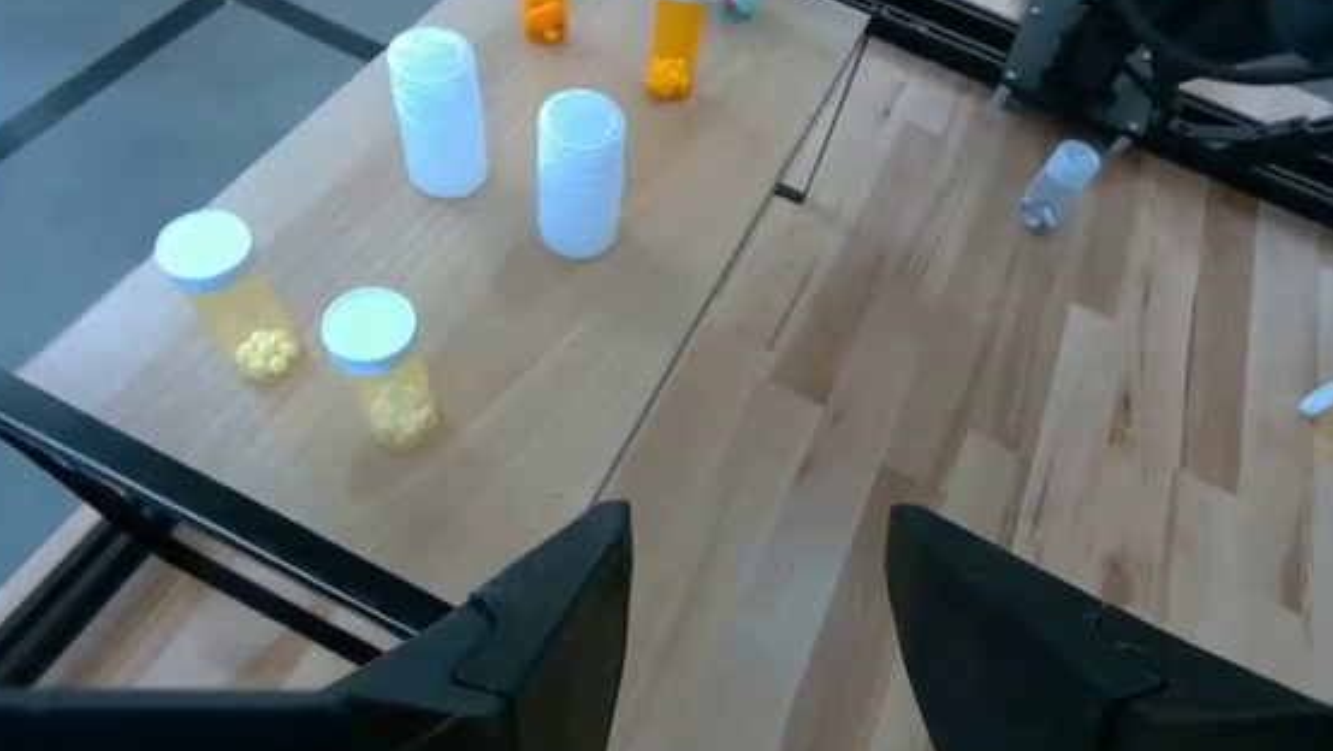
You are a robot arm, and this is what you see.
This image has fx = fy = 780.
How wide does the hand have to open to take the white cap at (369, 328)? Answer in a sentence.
To fit around the white cap at (369, 328), the fingers should spread 2.7 centimeters.
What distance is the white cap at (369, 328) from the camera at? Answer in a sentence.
The depth of the white cap at (369, 328) is 22.4 centimeters.
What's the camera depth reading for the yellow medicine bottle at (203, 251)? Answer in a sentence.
The z-distance from the camera to the yellow medicine bottle at (203, 251) is 22.9 centimeters.
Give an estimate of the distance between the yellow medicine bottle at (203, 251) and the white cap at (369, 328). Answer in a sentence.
The straight-line distance between the yellow medicine bottle at (203, 251) and the white cap at (369, 328) is 5.8 centimeters.
